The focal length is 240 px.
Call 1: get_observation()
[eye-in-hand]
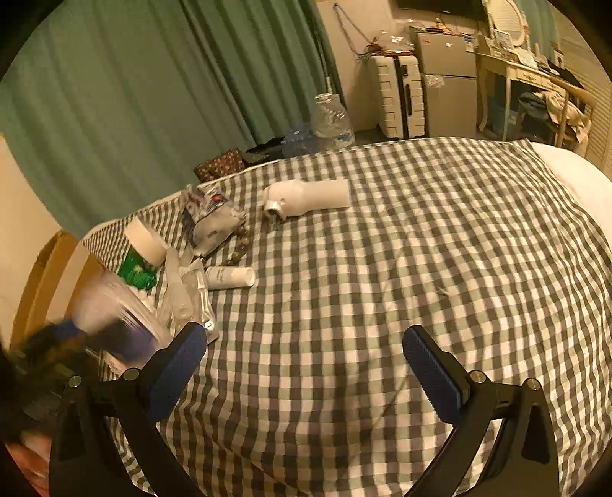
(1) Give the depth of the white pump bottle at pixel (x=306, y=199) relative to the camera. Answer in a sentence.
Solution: I'd say 25.4 centimeters.
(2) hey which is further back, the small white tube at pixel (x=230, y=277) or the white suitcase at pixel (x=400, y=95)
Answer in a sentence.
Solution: I think the white suitcase.
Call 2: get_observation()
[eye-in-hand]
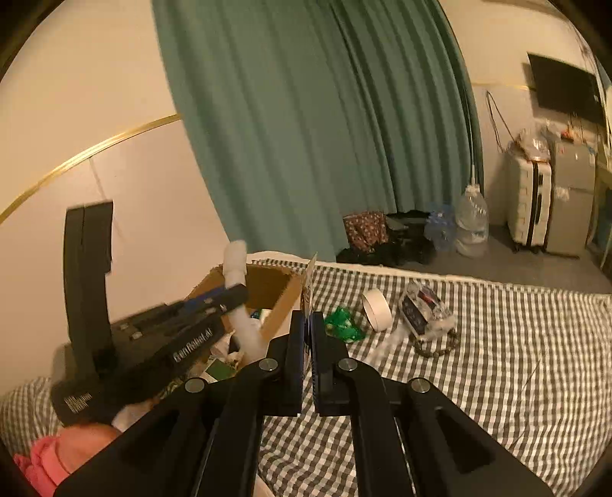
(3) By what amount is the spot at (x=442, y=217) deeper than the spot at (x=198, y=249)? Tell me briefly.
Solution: 70.8 centimeters behind.
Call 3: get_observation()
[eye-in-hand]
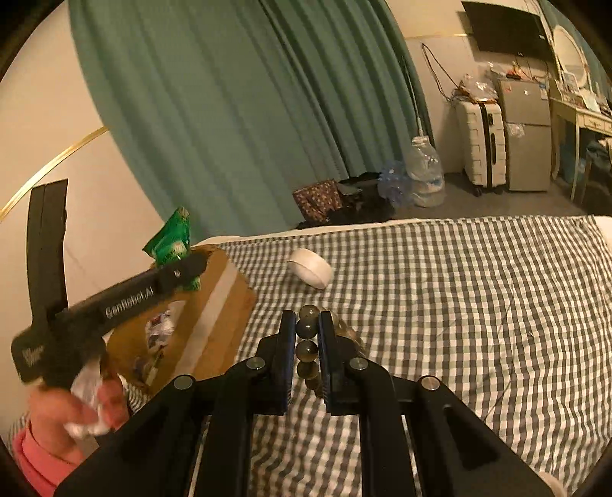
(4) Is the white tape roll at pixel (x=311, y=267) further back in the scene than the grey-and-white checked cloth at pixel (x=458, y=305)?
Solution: yes
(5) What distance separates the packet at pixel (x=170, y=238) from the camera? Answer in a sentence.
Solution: It's roughly 20.1 centimeters from the lens.
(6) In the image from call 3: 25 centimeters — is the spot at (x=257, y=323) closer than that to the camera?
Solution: no
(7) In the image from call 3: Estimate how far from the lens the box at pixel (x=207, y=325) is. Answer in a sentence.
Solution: The depth is 31.1 centimeters.
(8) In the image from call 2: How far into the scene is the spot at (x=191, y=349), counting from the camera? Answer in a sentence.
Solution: I'd say 10.7 centimeters.
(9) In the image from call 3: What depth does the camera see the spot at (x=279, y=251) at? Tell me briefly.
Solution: Around 54.2 centimeters.
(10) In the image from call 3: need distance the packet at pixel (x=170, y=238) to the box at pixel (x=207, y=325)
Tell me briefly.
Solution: Looks like 16.2 centimeters.
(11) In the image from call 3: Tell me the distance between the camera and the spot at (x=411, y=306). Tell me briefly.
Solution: Depth: 32.9 centimeters.
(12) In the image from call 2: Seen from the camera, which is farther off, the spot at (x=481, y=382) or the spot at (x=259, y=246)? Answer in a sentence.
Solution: I'd go with the spot at (x=259, y=246).
